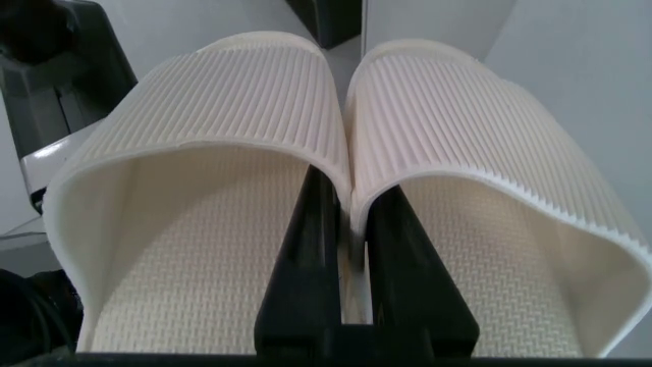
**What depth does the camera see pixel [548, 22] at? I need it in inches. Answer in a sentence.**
Pixel [548, 22] lies at roughly 17.1 inches from the camera.

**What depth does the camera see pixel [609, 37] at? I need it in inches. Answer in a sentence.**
Pixel [609, 37] lies at roughly 16.0 inches from the camera.

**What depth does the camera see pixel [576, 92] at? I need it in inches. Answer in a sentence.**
Pixel [576, 92] lies at roughly 16.3 inches from the camera.

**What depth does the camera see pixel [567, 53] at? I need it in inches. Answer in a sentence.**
Pixel [567, 53] lies at roughly 16.7 inches from the camera.

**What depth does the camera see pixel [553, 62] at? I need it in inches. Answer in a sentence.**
Pixel [553, 62] lies at roughly 16.9 inches from the camera.

